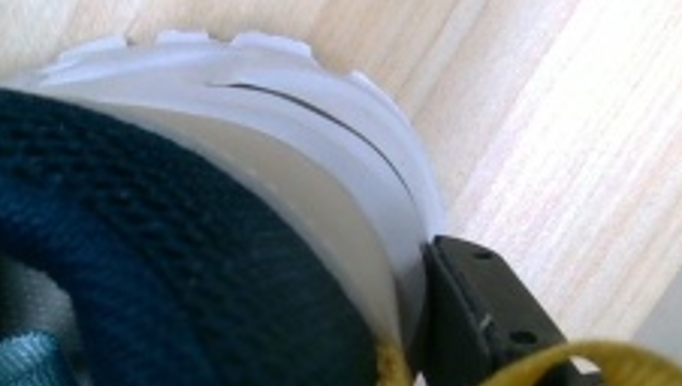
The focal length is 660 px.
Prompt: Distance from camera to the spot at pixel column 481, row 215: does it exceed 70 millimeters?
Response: Yep.

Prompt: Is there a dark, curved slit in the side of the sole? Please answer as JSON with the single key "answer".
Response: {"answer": "yes"}

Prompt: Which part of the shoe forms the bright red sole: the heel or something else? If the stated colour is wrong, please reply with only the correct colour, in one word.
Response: White

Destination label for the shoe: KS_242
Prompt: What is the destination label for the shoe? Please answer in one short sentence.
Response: The destination label for the shoe is KS_242.

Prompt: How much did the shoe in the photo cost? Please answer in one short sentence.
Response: The photo does not show what the shoe cost, so its price cannot be determined.

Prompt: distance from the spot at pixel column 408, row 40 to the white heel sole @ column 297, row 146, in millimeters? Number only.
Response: 54

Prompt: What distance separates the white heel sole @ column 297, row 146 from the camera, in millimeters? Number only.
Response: 93

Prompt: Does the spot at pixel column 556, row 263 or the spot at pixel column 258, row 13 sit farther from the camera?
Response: spot at pixel column 556, row 263

